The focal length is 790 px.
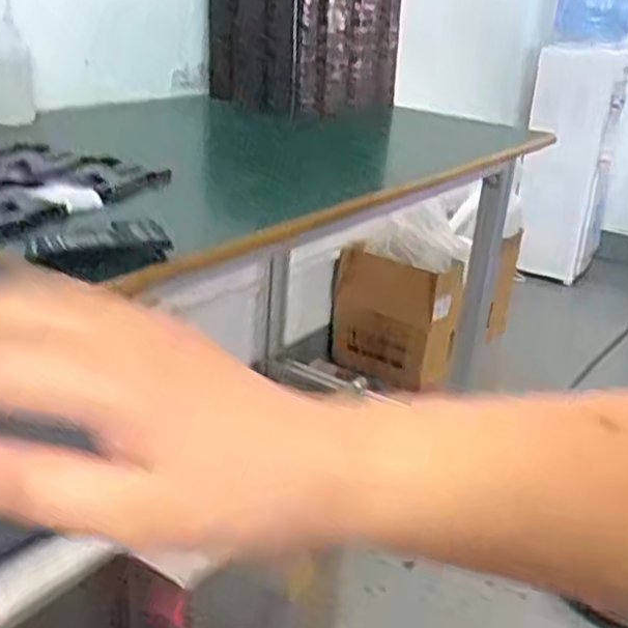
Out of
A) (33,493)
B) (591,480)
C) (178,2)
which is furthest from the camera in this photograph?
(178,2)

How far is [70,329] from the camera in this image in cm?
22.5

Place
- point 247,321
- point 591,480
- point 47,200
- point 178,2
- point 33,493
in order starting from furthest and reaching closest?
1. point 247,321
2. point 178,2
3. point 47,200
4. point 591,480
5. point 33,493

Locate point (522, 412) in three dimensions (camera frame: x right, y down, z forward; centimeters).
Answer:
(7.3, 3.5, 27.5)

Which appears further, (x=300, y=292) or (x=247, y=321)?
(x=300, y=292)

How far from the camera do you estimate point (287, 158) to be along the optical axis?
4.936 ft

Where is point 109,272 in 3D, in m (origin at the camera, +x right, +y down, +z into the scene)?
(-0.169, -0.035, 0.658)

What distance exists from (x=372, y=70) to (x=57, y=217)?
82.7 cm

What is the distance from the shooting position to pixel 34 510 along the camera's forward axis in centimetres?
21.7

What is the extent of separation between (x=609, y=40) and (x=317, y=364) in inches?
50.78

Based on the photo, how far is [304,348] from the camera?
2.118 metres

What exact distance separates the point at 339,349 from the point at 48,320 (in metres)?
1.853

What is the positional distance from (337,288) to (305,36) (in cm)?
82.2

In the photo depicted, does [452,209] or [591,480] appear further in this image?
[452,209]

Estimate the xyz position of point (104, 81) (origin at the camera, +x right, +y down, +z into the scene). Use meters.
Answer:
(-0.379, -0.421, 1.446)

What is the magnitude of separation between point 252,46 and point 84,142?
0.335m

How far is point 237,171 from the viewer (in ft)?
5.000

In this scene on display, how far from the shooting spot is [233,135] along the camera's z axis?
4.831 feet

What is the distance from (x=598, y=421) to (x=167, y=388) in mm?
150

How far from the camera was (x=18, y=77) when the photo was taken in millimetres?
1104

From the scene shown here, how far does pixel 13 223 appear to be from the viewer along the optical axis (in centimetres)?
70.6

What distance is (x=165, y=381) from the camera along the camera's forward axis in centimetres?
22.0

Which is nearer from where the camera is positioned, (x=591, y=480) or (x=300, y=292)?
(x=591, y=480)
